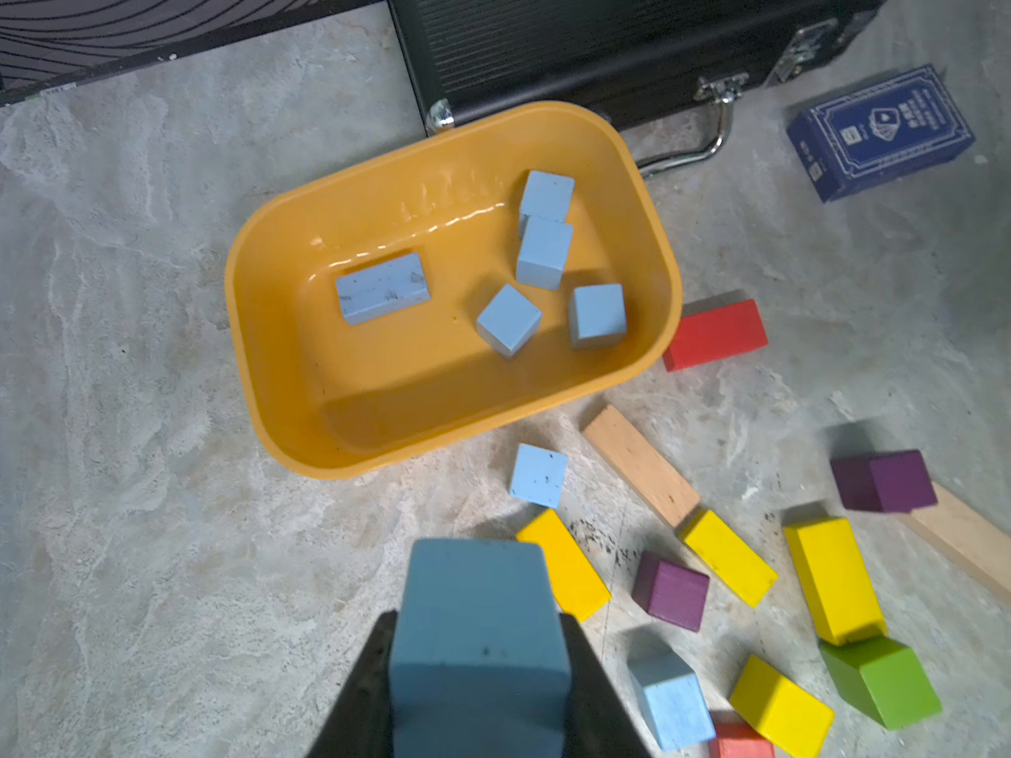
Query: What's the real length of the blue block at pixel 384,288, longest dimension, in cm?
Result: 6.0 centimetres.
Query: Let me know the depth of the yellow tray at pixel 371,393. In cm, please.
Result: 29.5 centimetres.
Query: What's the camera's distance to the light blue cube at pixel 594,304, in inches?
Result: 10.4 inches.
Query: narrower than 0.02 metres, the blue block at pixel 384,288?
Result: No.
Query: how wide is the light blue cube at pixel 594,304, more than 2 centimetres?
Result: Yes.
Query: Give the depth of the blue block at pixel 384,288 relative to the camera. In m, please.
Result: 0.291 metres.
